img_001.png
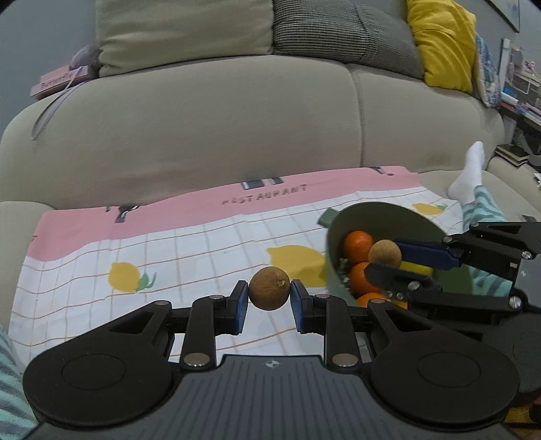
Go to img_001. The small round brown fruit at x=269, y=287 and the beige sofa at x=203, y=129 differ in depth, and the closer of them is the small round brown fruit.
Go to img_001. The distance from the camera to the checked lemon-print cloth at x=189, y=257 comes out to 13.3 inches.
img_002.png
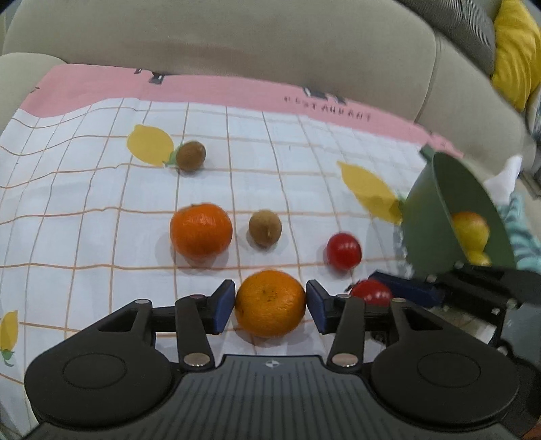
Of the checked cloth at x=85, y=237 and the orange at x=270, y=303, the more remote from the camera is the checked cloth.
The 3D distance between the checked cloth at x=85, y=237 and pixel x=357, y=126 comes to 15.3 inches.
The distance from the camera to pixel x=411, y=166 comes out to 13.7 inches.
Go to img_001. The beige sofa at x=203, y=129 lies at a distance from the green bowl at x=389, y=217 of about 14.8 inches.
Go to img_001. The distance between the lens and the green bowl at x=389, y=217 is 12.7 inches.
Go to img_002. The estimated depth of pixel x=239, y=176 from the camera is 9.1 inches.
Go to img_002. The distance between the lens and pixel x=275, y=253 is 7.8 inches.
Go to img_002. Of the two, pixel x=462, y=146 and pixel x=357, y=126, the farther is pixel x=462, y=146.
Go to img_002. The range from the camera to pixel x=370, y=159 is 12.4 inches.
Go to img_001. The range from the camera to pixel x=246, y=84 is 18.2 inches.
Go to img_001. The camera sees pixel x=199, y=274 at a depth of 12.5 inches.
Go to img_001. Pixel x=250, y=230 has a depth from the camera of 15.2 inches.
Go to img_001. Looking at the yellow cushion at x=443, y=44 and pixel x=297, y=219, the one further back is the yellow cushion at x=443, y=44.
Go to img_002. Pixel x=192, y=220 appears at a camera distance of 6.0 inches.
